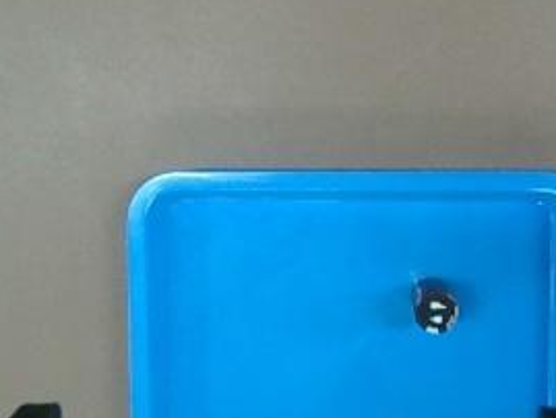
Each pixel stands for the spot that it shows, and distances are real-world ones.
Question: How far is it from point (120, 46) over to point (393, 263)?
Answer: 260 millimetres

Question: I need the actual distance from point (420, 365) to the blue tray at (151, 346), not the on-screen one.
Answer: 199 millimetres

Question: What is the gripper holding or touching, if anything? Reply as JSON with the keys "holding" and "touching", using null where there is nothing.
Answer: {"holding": null, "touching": null}

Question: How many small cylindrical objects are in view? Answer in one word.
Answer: One

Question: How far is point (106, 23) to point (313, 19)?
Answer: 154 millimetres

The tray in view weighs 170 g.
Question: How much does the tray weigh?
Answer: The tray weighs 170 g.

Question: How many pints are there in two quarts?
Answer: Four pints

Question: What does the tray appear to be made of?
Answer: The tray appears to be made of smooth plastic.

